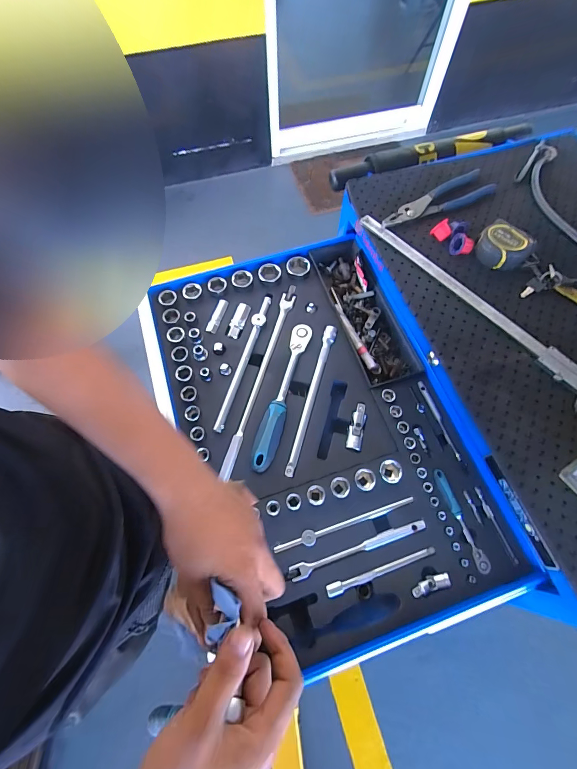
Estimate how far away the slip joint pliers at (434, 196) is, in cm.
55.4
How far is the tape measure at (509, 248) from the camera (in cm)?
50.3
